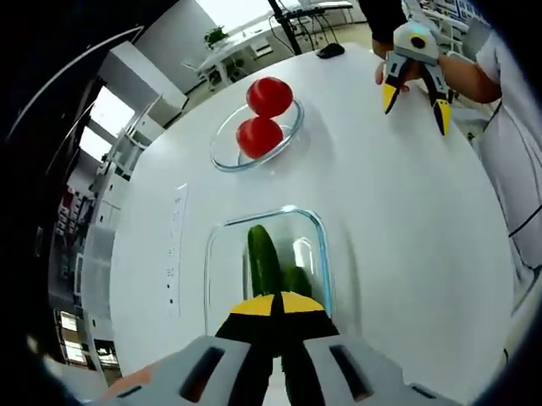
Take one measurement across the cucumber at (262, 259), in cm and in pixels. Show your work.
Real span ≈ 2.7 cm
Edges: (250, 261), (277, 258)
Span in pixels = √((277 − 250)² + (261 − 258)²) = 27 px
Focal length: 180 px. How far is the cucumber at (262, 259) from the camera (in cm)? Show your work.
Distance = focal length × real span ÷ span in pixels = 180 × 2.7 ÷ 27 = 18.0 cm
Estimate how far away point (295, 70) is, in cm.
41.8
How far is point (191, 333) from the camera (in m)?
0.231
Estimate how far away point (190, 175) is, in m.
0.404
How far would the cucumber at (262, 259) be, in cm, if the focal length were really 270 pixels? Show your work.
Distance = focal length × real span ÷ span in pixels = 270 × 2.7 ÷ 27 = 27.0 cm
